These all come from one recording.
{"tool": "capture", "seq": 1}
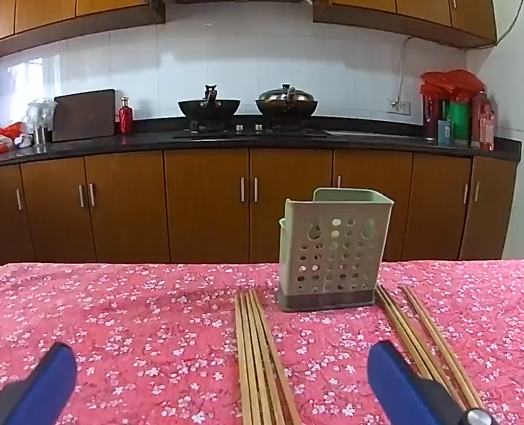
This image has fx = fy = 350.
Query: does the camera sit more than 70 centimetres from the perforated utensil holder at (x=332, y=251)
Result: no
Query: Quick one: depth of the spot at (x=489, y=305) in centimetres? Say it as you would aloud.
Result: forty-four centimetres
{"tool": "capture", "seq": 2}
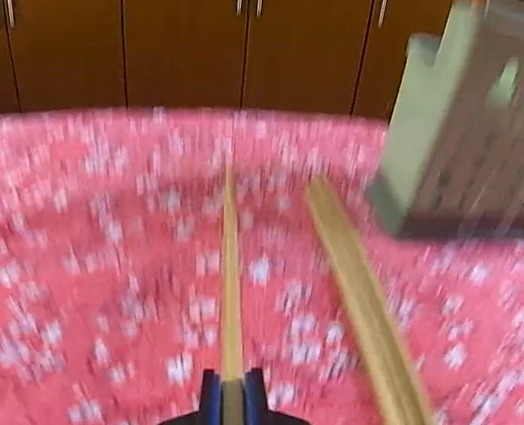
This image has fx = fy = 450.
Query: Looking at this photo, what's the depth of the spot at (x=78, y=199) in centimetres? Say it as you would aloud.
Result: twenty-five centimetres
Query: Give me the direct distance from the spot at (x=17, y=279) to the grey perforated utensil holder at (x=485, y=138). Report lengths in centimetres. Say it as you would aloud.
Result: twenty-six centimetres
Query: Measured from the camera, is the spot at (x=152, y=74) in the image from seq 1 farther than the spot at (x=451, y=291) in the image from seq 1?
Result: yes
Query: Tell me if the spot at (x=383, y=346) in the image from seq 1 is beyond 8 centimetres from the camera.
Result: yes
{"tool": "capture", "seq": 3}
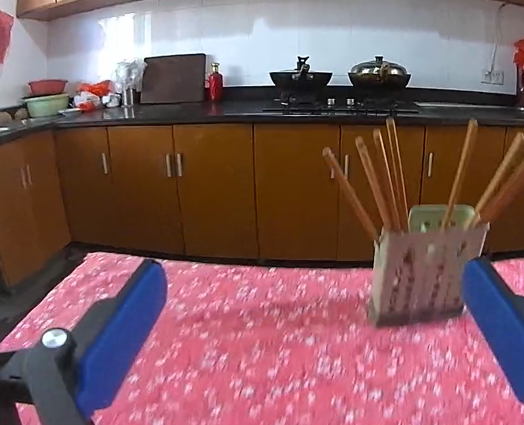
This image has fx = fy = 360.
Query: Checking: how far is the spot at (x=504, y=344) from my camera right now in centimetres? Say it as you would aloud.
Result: eight centimetres
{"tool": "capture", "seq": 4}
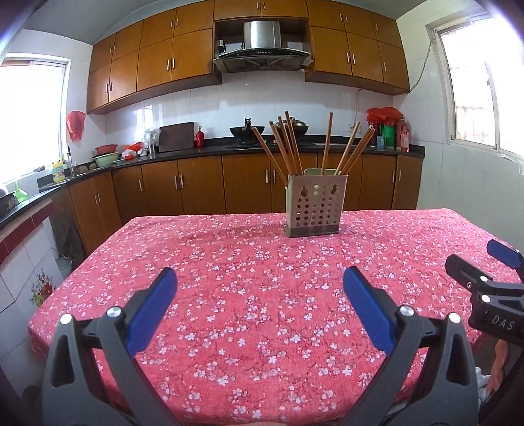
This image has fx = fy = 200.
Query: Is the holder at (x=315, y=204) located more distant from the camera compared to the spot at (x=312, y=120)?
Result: no
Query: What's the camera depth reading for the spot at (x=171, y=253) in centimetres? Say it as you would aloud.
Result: thirty-nine centimetres
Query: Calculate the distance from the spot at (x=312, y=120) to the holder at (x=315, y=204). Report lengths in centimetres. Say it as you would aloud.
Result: one hundred eighty-five centimetres
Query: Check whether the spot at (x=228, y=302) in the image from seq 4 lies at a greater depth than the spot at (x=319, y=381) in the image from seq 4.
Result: yes
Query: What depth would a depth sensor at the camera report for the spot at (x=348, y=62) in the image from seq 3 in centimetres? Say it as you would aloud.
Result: one hundred eighty-nine centimetres
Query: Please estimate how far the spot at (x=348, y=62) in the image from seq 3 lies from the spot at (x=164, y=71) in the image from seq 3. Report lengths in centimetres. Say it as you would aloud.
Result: one hundred eleven centimetres
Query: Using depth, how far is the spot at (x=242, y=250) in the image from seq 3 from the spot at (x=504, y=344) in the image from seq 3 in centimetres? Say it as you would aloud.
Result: one hundred seventy-two centimetres
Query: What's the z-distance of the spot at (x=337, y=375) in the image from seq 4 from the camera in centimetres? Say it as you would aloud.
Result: fifteen centimetres
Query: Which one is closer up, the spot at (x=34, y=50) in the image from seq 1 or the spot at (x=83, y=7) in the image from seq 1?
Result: the spot at (x=83, y=7) in the image from seq 1
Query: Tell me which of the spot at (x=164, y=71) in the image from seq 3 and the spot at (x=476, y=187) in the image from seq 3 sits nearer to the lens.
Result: the spot at (x=476, y=187) in the image from seq 3
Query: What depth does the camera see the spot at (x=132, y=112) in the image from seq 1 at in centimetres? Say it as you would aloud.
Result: one hundred ninety-three centimetres
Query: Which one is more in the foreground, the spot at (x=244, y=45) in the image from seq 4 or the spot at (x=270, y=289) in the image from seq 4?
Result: the spot at (x=270, y=289) in the image from seq 4
